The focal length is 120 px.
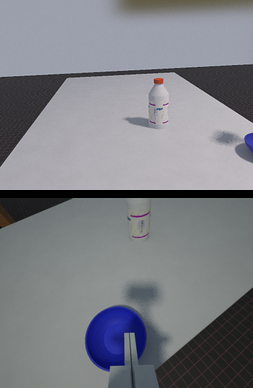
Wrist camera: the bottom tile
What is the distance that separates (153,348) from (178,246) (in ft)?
0.958

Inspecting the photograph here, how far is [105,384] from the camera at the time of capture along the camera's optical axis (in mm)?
216

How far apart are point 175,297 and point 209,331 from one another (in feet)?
2.444

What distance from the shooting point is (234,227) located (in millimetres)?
374

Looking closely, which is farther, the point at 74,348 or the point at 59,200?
the point at 59,200

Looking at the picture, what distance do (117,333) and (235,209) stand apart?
1.843 ft

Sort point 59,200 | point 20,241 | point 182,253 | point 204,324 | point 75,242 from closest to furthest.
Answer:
point 204,324 < point 182,253 < point 75,242 < point 20,241 < point 59,200

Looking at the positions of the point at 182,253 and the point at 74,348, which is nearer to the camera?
the point at 74,348

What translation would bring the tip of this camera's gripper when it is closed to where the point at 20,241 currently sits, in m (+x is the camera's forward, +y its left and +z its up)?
(0.322, 0.403, 0.247)

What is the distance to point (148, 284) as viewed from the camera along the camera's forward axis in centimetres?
30.7

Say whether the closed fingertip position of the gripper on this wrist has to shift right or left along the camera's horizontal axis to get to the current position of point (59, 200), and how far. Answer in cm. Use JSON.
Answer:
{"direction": "left", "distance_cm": 113.2}

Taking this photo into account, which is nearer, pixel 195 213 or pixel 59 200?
pixel 195 213

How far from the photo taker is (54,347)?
0.840ft

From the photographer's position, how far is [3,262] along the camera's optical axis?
16.10 inches

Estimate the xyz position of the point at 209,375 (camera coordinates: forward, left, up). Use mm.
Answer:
(708, -486, -484)

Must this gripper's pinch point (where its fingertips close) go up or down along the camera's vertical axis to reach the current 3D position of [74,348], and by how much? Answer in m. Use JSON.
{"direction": "down", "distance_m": 0.062}

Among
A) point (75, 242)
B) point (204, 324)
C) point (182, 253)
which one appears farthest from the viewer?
point (75, 242)

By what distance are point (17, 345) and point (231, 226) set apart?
2.173ft

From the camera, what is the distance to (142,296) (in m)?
0.292

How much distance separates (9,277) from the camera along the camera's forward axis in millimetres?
371

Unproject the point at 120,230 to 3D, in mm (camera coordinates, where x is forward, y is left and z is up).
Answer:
(426, 20, 221)

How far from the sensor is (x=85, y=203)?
1.791ft

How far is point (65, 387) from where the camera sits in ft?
0.723

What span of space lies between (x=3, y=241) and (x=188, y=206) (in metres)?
0.718

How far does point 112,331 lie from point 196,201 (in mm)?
559

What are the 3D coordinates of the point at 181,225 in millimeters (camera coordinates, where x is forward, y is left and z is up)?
(404, -185, 226)

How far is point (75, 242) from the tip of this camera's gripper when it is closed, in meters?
0.406
